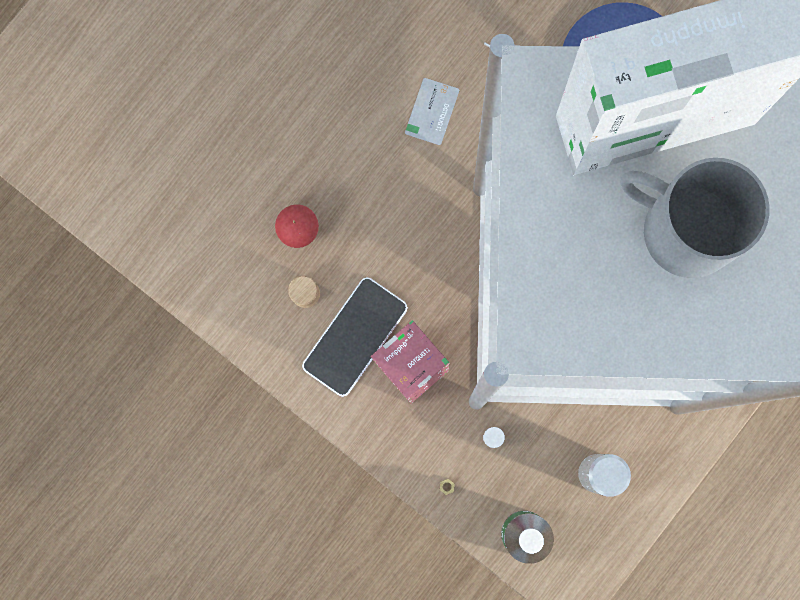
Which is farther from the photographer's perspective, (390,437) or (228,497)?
(228,497)

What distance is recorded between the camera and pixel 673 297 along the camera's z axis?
1141 mm

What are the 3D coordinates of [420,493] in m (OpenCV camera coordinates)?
(0.028, 0.264, 1.768)

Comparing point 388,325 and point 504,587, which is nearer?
point 388,325

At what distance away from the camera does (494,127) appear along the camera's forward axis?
1.381 m

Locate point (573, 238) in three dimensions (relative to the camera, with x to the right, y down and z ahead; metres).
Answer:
(0.154, -0.055, 1.150)

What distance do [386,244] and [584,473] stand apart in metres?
0.418

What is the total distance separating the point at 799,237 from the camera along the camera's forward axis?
45.01 inches

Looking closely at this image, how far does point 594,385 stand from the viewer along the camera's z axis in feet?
4.418

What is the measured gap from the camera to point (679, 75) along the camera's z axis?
36.90 inches

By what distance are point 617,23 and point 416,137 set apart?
0.326 meters

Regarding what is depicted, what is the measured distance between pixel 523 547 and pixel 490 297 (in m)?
0.405

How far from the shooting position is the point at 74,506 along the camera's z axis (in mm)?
2506

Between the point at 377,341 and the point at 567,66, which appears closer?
the point at 567,66

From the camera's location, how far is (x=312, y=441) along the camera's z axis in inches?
98.65

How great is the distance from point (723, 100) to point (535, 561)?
0.806m

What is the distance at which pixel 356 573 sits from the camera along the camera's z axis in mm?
2474
